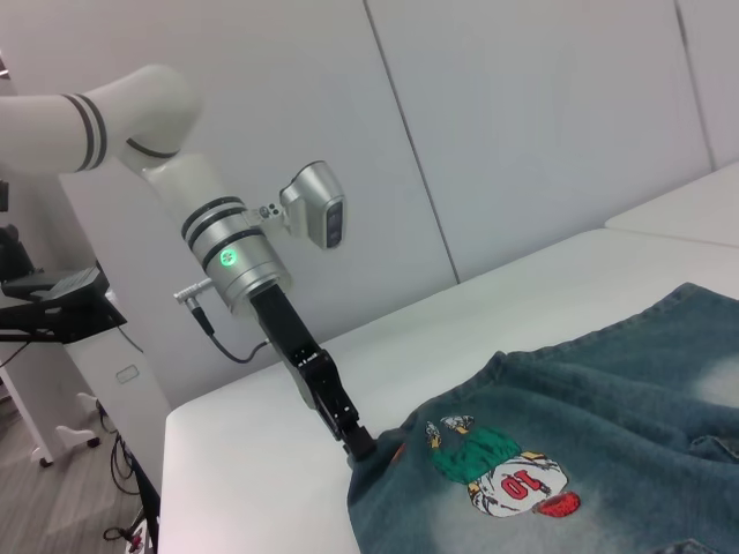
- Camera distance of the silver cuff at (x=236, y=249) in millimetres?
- 503 millimeters
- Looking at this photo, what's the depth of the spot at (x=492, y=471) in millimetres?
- 463 millimeters
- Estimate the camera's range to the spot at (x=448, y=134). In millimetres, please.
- 884 millimeters
